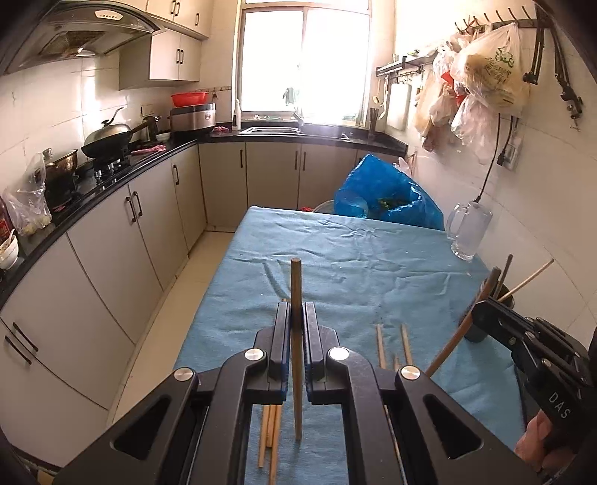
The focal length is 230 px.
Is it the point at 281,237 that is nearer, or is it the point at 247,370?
the point at 247,370

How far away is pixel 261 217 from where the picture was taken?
601mm

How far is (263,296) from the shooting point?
38.7 cm

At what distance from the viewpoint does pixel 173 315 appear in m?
1.140

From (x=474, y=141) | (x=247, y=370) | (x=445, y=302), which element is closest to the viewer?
(x=247, y=370)

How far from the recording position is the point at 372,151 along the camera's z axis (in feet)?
4.489

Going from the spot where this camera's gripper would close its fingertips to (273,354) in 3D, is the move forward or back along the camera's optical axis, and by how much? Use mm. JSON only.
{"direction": "back", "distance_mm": 49}

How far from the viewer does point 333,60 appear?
4.787ft

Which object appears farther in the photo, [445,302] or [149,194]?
[149,194]

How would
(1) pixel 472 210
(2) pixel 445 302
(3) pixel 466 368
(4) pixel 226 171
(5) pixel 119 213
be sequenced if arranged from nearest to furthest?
(3) pixel 466 368 < (2) pixel 445 302 < (1) pixel 472 210 < (5) pixel 119 213 < (4) pixel 226 171

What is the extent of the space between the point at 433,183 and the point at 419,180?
17.3cm

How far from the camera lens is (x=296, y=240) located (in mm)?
533

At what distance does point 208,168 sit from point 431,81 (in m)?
1.523

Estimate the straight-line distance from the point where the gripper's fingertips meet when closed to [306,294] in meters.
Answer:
0.274

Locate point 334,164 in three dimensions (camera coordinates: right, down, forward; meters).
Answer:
(0.251, -0.571, 1.443)

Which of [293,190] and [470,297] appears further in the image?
[293,190]

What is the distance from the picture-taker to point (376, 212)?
34.61 inches

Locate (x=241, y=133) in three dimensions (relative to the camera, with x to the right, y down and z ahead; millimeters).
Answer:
(-378, -801, 1406)

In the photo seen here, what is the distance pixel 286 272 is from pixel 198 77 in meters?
2.071

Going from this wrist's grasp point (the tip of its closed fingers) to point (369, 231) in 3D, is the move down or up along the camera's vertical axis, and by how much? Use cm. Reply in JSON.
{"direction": "up", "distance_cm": 8.5}

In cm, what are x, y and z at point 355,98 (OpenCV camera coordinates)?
(52.0, -133.4, 165.6)

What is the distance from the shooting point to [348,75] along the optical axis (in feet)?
5.025

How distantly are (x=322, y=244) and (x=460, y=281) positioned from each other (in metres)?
0.355

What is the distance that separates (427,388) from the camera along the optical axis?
56 mm

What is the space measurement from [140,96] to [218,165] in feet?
3.047

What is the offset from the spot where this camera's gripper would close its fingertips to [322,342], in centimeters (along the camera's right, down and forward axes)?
(1.1, 0.3, -4.2)

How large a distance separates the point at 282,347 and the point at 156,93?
2152mm
